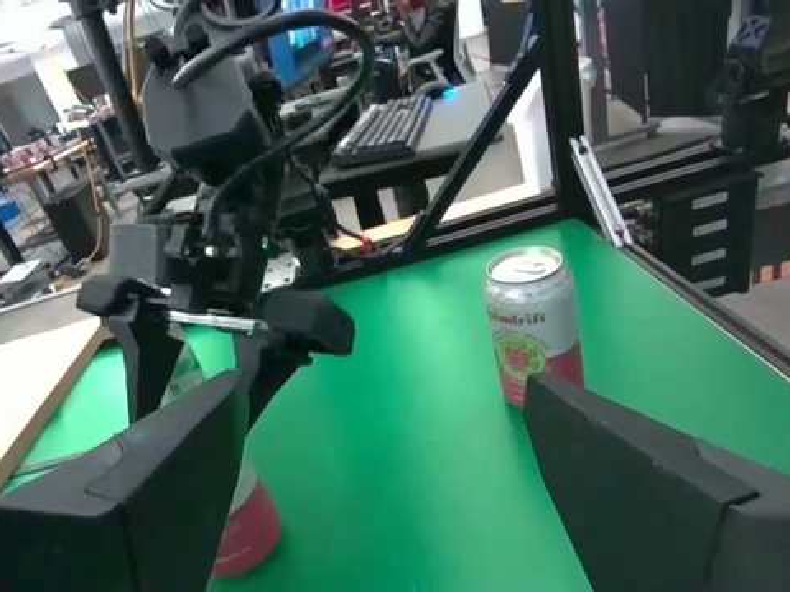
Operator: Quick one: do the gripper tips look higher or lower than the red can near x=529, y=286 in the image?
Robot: lower
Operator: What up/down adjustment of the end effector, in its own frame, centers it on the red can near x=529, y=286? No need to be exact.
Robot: down 0.06 metres
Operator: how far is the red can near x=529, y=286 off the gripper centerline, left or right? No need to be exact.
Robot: right 0.12 metres
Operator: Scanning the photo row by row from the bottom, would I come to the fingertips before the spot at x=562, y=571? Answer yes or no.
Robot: no
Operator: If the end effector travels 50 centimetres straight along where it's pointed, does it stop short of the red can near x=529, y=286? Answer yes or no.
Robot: no
